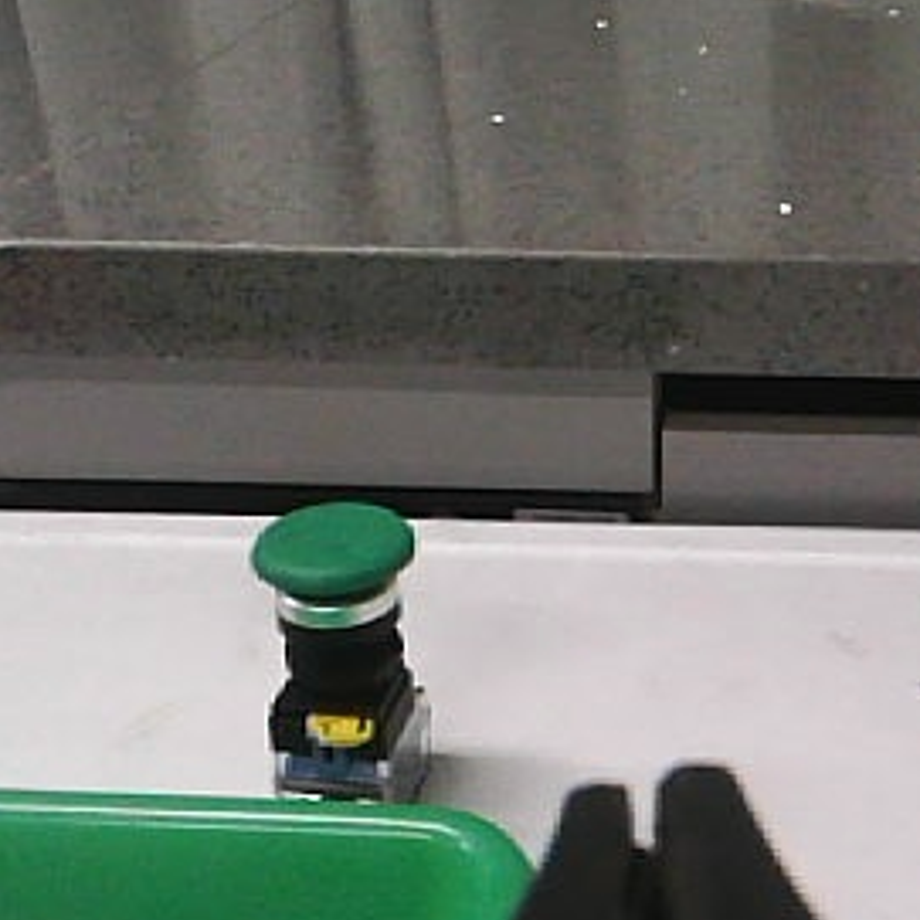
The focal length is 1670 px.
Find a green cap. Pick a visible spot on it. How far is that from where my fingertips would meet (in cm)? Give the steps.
Where the fingertips would meet: pixel (677, 904), depth ≈ 11.7 cm
Green cap: pixel (341, 551), depth ≈ 38.8 cm
Ahead = object depth − fingertip depth = 38.8 − 11.7 = 27.1 cm
Right of the fingertips ≈ -7.1 cm
Down from the fingertips ≈ -0.7 cm
Straight-line distance = √(ahead² + right² + down²) = √(27.1² + (-7.1)² + (-0.7)²) = 28.0 cm
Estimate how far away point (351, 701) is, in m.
0.39
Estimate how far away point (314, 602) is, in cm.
38.3
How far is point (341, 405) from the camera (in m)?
0.56
